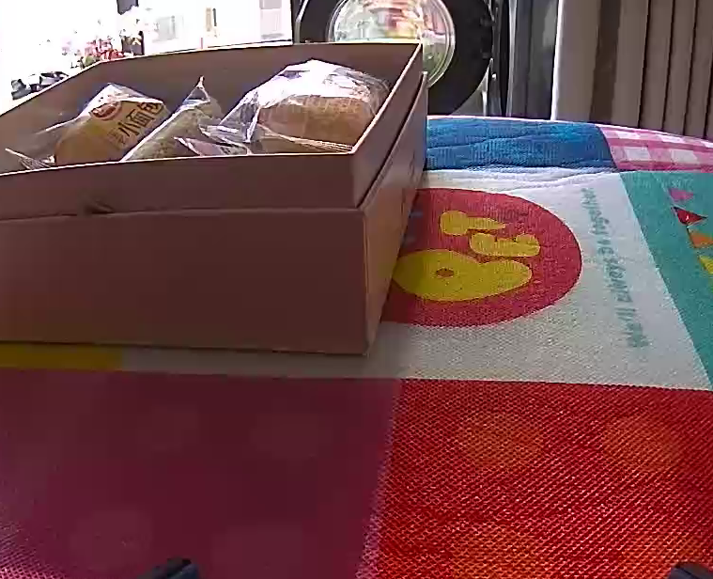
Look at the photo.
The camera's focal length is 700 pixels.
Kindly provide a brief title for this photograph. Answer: Wrapped Items in a Pink Box
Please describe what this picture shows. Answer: An open pink box holding several items in clear plastic wrappers rests on a colourful patterned cloth, with a round glass door in a dark surround visible behind it.
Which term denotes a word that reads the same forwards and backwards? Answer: A palindrome
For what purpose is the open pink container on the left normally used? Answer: Holding or storing items
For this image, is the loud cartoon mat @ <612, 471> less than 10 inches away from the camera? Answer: yes
